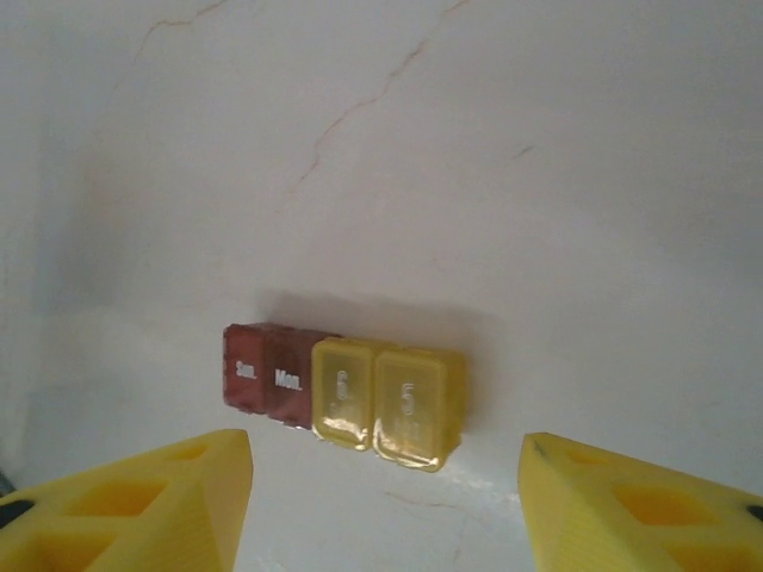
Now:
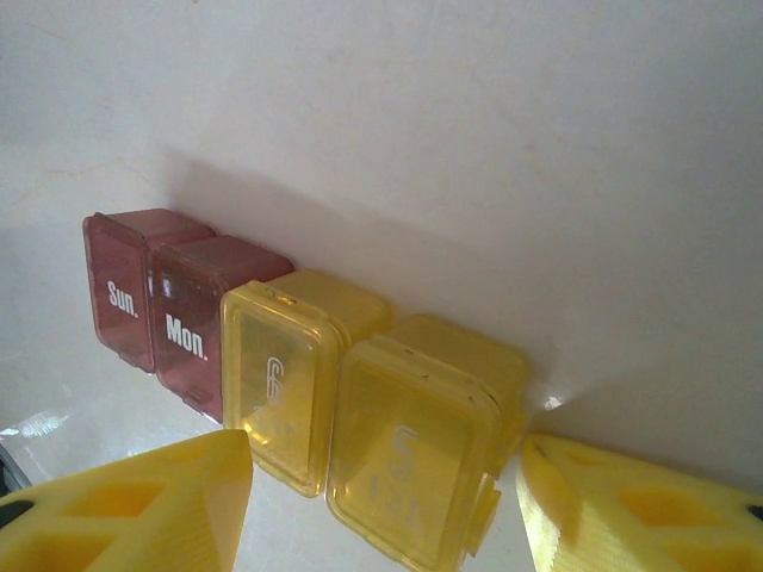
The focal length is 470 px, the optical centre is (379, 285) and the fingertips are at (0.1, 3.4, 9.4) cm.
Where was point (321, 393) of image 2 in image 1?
[367, 383]
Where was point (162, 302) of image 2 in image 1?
[273, 363]
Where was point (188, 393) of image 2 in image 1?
[288, 417]
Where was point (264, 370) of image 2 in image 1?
[336, 380]
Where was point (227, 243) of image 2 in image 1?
[303, 331]
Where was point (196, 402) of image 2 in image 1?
[292, 421]
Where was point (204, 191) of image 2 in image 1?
[286, 308]
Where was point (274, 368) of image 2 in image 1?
[342, 377]
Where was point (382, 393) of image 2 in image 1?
[395, 373]
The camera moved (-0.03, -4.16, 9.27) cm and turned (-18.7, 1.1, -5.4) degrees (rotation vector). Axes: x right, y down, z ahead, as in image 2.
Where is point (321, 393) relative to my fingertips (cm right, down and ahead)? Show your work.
In image 1: (367, 383)
Lens distortion: small
Without the rotation = (367, 383) rotated by (18.7, -1.1, 5.4) degrees = (356, 226)
Disparity in y = 226 - 393 = -167 px
Pixels from centre = 226 - 285 = -59 px
Depth = (focal length * move down - pixels from centre * move ahead) / disparity = (470 * (-4.16) - (-59) * 9.27) / (-167) = (-1955.2 - (-546.93)) / (-167) = -1408.27 / (-167) = 8.4 cm
Right of the camera = (x - centre x) * depth / focal length = (321 - 379) * 8.4 / 470 = -1.0 cm
Down from the camera = (y - centre y) * depth / focal length = (393 - 285) * 8.4 / 470 = 1.9 cm
Offset = (right, down, depth) - fingertips = (-1.0, 1.9, 8.4) - (0.1, 3.4, 9.4) = (-1.1, -1.5, -1.0) cm
Between the fingers? maybe
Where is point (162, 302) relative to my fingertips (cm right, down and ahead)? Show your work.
In image 1: (273, 363)
Lens distortion: small
Without the rotation = (273, 363) rotated by (18.7, -1.1, 5.4) degrees = (263, 198)
Disparity in y = 198 - 302 = -104 px
Pixels from centre = 198 - 285 = -87 px
Depth = (focal length * move down - pixels from centre * move ahead) / disparity = (470 * (-4.16) - (-87) * 9.27) / (-104) = (-1955.2 - (-806.49)) / (-104) = -1148.71 / (-104) = 11.0 cm
Right of the camera = (x - centre x) * depth / focal length = (162 - 379) * 11.0 / 470 = -5.1 cm
Down from the camera = (y - centre y) * depth / focal length = (302 - 285) * 11.0 / 470 = 0.4 cm
Offset = (right, down, depth) - fingertips = (-5.1, 0.4, 11.0) - (0.1, 3.4, 9.4) = (-5.2, -3.0, 1.6) cm
Between the fingers? no
